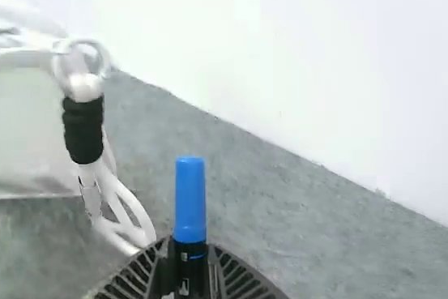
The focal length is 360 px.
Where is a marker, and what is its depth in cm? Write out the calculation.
Location: (190, 196)
Endpoints: (175, 263), (205, 263)
Span in the image = 205 − 175 = 30 px
Real span ≈ 1.0 cm
Distance from the camera = focal length × real span ÷ span in the image = 360 × 1.0 ÷ 30 = 12.0 cm
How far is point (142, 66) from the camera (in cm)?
53.9
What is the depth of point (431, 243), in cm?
36.2
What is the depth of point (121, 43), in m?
0.53
